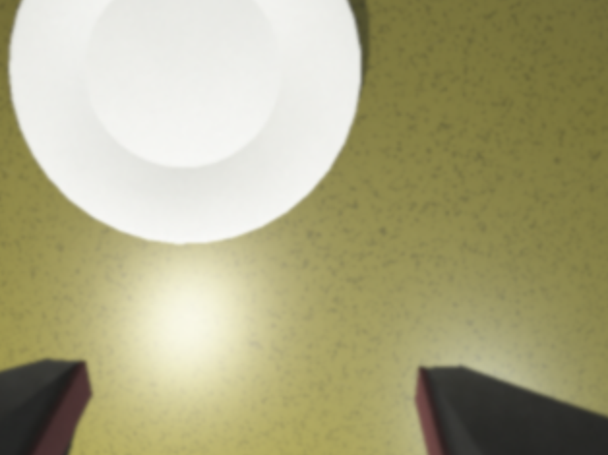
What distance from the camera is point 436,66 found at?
14.35 inches

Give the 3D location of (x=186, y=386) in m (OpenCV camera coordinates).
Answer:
(-0.087, 0.118, 0.445)

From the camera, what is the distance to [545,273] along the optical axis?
1.369 ft

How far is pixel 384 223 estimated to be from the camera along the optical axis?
0.401 m

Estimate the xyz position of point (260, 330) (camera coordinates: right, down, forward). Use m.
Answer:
(-0.030, 0.072, 0.428)

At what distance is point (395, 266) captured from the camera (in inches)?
16.23

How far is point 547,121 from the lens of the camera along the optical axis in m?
0.378

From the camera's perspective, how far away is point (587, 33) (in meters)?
0.357

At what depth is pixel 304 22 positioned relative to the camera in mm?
343

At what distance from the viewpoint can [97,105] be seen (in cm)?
36.5
